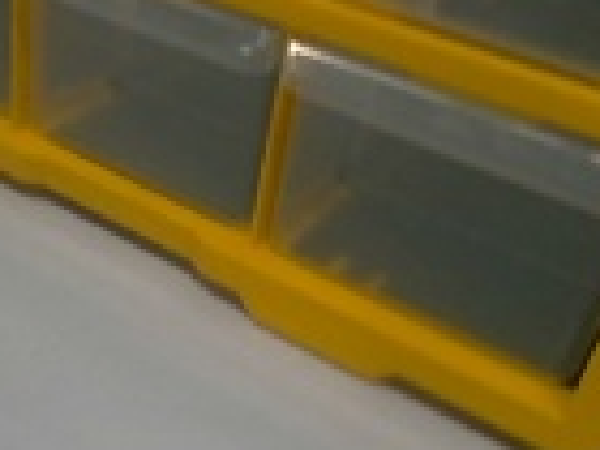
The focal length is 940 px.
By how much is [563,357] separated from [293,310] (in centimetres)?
9.0

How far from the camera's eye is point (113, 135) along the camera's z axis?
361 mm

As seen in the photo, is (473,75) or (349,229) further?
(349,229)

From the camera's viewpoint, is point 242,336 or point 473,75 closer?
point 473,75

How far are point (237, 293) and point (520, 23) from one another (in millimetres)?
146

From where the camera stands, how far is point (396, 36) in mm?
280

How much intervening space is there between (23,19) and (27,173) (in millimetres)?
62

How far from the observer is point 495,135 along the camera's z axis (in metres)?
0.271

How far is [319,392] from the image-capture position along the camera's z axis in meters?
0.317

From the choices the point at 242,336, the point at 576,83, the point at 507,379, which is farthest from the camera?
the point at 242,336

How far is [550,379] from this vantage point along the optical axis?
300 millimetres

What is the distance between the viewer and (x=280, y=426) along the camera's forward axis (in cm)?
30.0

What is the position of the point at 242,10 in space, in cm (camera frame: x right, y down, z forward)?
(-1.9, -6.8, 30.2)

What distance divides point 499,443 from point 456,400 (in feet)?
0.068

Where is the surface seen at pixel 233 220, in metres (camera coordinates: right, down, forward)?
(-0.025, -0.001, 0.345)

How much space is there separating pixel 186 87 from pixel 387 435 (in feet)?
0.454

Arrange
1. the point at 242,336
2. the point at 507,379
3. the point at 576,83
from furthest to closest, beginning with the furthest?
the point at 242,336 → the point at 507,379 → the point at 576,83

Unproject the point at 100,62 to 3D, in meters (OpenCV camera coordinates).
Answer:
(-0.076, -0.061, 0.350)

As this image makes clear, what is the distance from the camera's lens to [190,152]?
13.52 inches

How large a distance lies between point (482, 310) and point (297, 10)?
4.35 inches

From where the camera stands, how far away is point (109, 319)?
0.330 meters

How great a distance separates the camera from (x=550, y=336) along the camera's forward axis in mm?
295

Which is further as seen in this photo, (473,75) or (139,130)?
(139,130)
